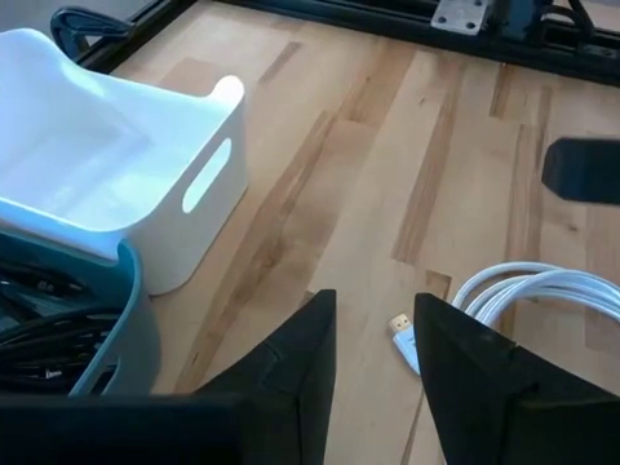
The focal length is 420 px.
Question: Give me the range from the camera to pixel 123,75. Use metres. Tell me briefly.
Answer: Seen from the camera, pixel 123,75 lies at a depth of 0.418 metres.

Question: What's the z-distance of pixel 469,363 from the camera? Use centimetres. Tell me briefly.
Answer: The range from the camera to pixel 469,363 is 6.9 centimetres.

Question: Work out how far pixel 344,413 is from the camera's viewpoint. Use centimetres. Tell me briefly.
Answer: The estimated depth of pixel 344,413 from the camera is 22.8 centimetres.

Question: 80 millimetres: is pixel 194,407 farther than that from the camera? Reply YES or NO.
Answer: NO

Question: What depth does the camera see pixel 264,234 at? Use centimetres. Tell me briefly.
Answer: The distance between the lens and pixel 264,234 is 30.1 centimetres.

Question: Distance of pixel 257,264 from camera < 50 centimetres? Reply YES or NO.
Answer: YES

